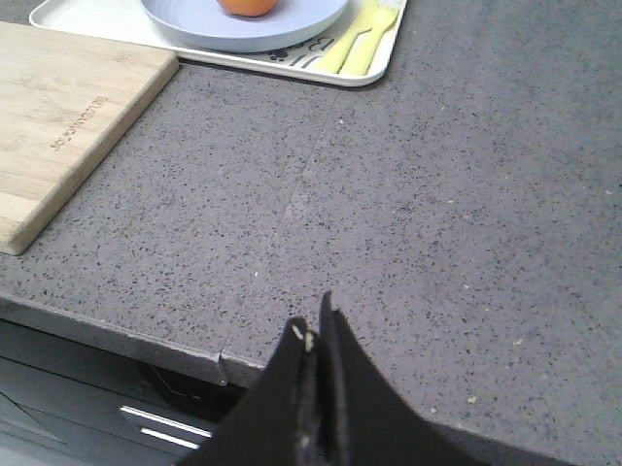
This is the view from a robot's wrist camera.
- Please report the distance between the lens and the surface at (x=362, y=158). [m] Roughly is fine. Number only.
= 0.38
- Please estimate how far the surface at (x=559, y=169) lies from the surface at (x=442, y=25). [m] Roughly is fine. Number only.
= 0.23
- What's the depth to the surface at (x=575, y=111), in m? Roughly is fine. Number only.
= 0.42
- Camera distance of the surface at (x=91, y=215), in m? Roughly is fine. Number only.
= 0.34
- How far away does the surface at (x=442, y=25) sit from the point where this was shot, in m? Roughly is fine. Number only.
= 0.52
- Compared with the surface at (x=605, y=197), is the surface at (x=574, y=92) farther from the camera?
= yes
